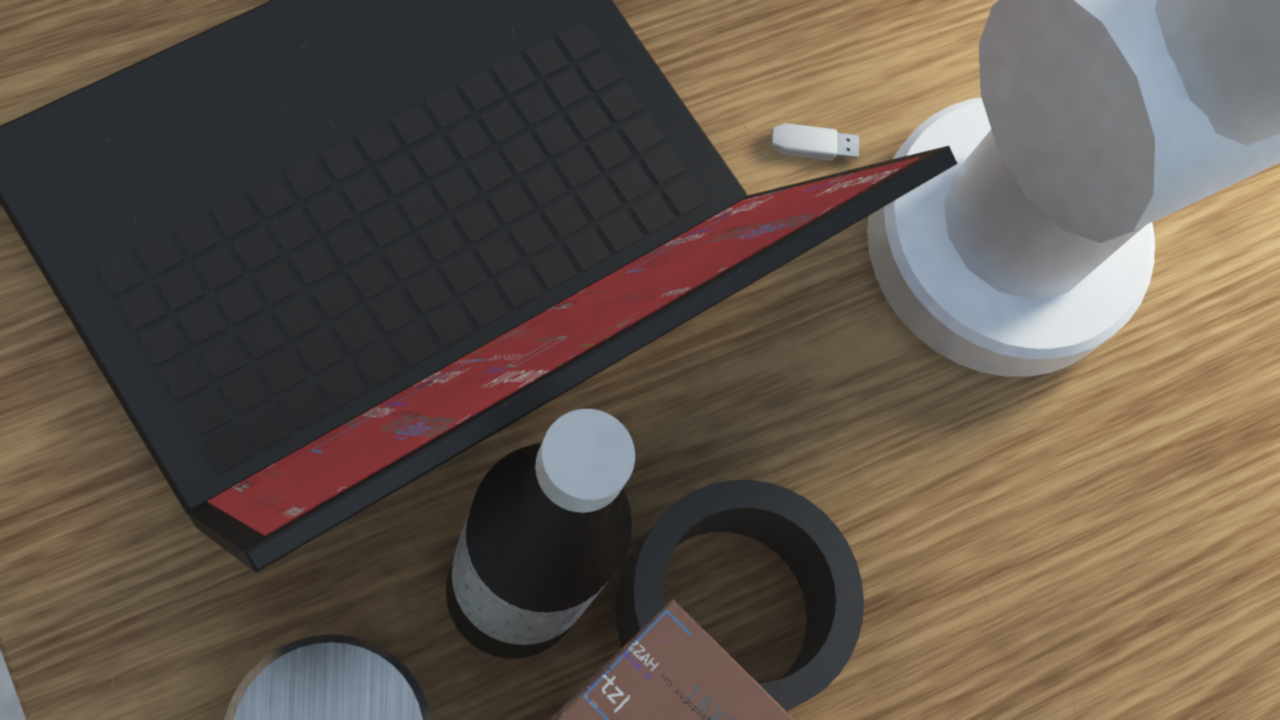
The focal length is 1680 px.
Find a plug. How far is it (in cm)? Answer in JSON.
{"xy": [814, 142], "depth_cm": 84.2}
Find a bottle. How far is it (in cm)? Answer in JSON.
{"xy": [543, 536], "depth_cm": 58.1}
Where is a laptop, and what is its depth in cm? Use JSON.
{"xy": [385, 238], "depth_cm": 78.0}
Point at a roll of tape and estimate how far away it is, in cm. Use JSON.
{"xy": [789, 539], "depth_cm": 75.3}
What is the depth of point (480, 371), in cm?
68.6
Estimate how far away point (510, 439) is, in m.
0.77
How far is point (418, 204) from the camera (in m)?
0.79
